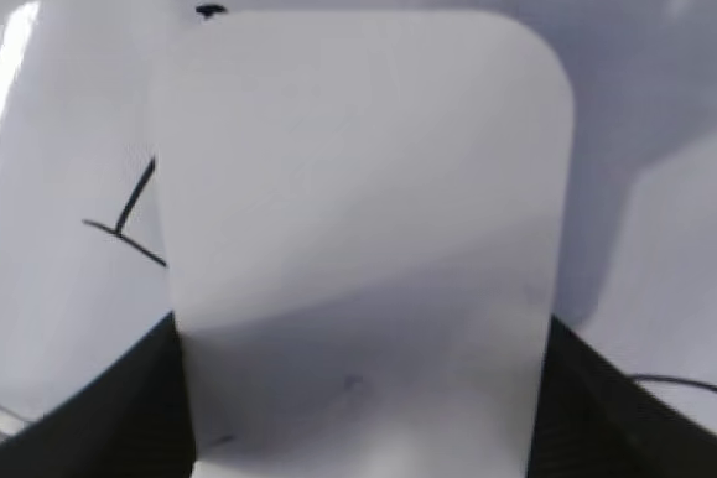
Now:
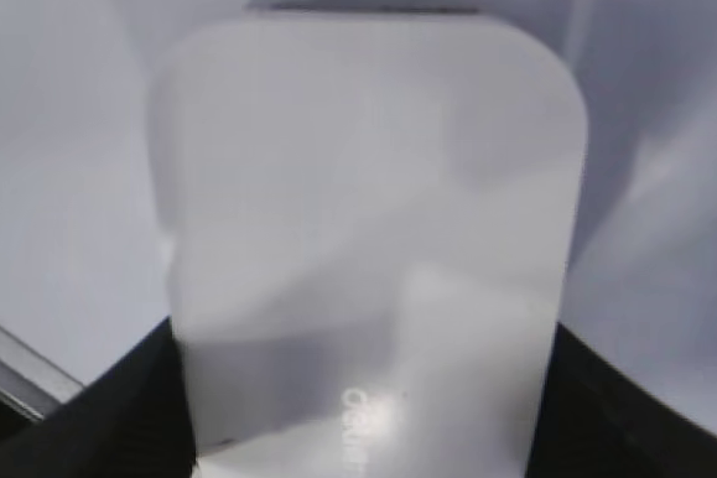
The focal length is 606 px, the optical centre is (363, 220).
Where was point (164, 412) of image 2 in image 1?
on the gripper
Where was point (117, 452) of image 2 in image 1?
on the gripper
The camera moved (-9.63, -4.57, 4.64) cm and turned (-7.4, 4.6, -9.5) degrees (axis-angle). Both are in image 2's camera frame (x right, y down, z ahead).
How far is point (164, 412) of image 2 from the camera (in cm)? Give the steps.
Match in image 1: it moves with the camera, so can't triangulate
Depth by eye ≈ 9.4 cm
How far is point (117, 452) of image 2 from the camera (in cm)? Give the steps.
Match in image 1: it moves with the camera, so can't triangulate
Depth by eye ≈ 7.8 cm
